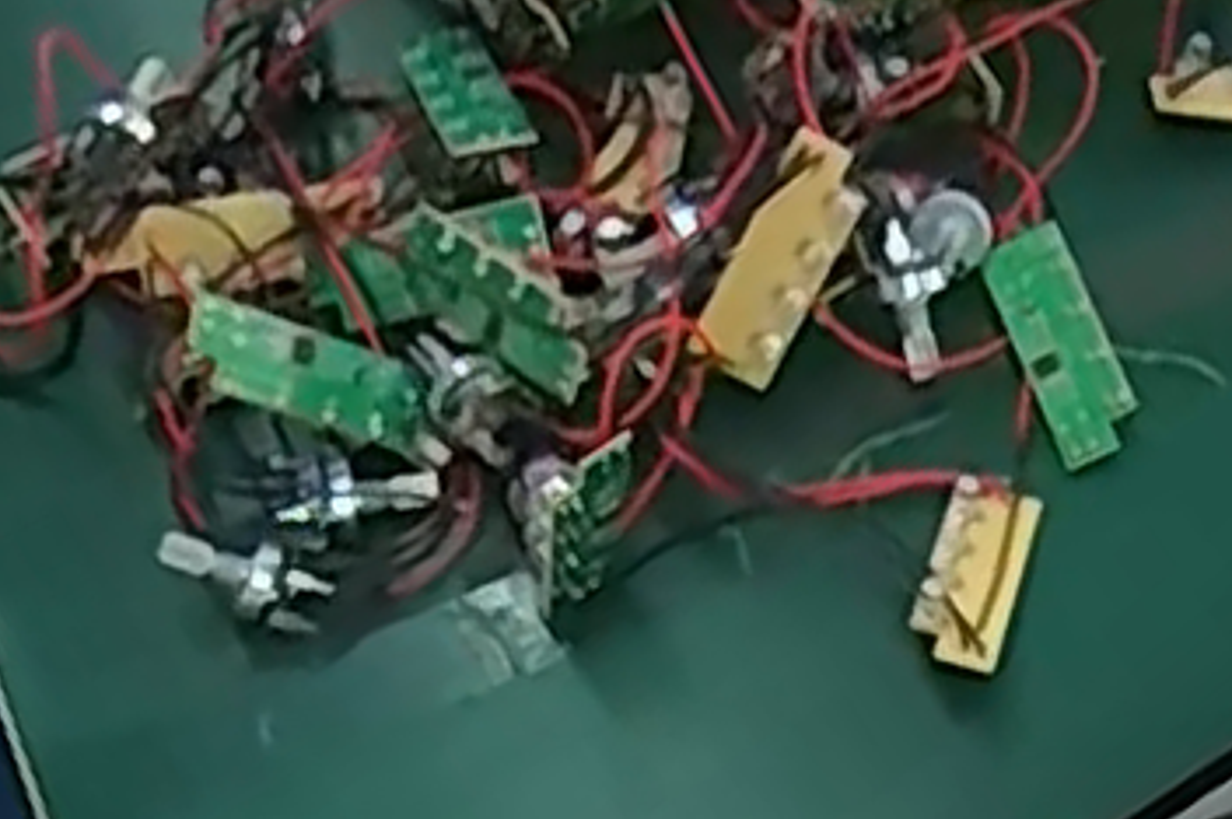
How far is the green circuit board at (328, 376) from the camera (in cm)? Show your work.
Edges: (185, 337), (427, 421)
Physical size: about 4.7 cm
Apparent size = sqrt((427 - 185)^2 + (421 - 337)^2) = 256 px
Focal length: about 2040 px
Depth = focal length * physical size / apparent size = 2040 * 4.7 / 256 = 37.5 cm
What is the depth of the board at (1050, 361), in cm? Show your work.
Edges: (1015, 234), (1110, 456)
Physical size: about 4.8 cm
Apparent size = sqrt((1110 - 1015)^2 + (456 - 234)^2) = 241 px
Depth = focal length * physical size / apparent size = 2040 * 4.8 / 241 = 40.6 cm
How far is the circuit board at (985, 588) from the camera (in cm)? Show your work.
Edges: (999, 485), (947, 667)
Physical size: about 3.5 cm
Apparent size = sqrt((999 - 947)^2 + (667 - 485)^2) = 189 px
Depth = focal length * physical size / apparent size = 2040 * 3.5 / 189 = 37.8 cm
